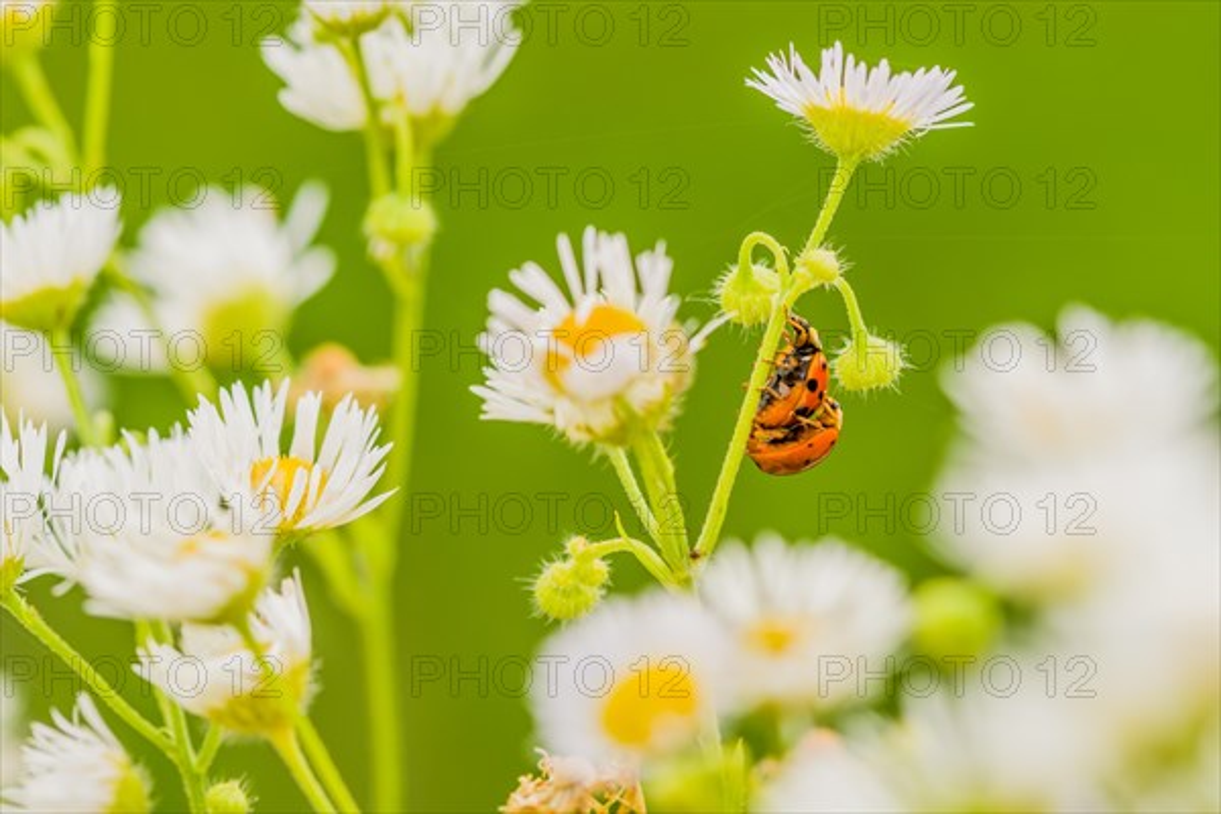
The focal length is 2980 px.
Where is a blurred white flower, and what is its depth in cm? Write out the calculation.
Position in the image: (1081, 391)
Edges: (955, 401), (1215, 381)
Span in pixels = √((1215 − 955)² + (401 − 381)²) = 261 px
Physical span ≈ 1.3 cm
Depth = focal length × physical span / span in pixels = 2980 × 1.3 / 261 = 14.8 cm
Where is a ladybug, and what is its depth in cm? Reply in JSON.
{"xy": [794, 377], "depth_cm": 19.8}
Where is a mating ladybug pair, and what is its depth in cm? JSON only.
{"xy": [796, 408], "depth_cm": 19.5}
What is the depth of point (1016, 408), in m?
0.146
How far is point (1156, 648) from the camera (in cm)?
11.6
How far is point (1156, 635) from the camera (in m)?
0.116
